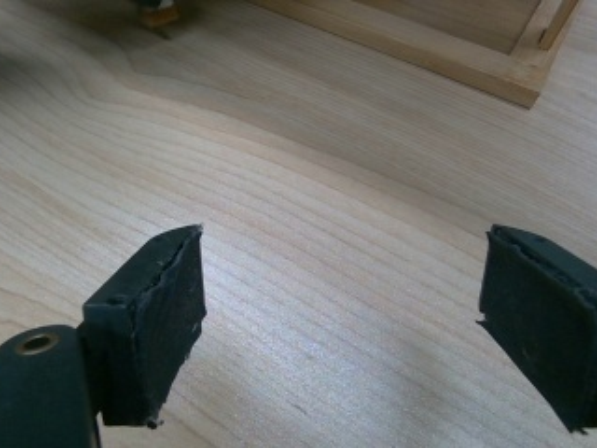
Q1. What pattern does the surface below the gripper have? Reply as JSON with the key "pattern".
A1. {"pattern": "wood grain"}

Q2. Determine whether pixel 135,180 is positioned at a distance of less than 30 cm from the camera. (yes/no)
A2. yes

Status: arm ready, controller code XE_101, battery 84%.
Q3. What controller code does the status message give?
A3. XE_101

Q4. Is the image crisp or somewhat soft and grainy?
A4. The image is somewhat soft and grainy.

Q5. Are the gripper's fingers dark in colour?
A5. Yes, the gripper's fingers are dark.

